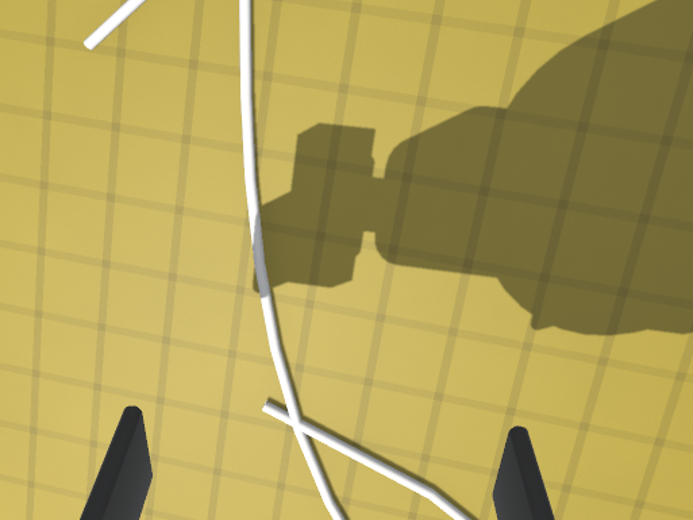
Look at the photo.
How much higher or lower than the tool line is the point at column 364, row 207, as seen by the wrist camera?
Up: 2.5 centimeters
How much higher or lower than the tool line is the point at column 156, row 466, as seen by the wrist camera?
Down: 6.2 centimeters
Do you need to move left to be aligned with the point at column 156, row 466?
Yes
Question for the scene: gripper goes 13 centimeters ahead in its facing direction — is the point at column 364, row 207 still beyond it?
No
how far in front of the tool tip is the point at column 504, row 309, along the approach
4.8 centimeters
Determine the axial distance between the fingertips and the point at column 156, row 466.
4.0 centimeters
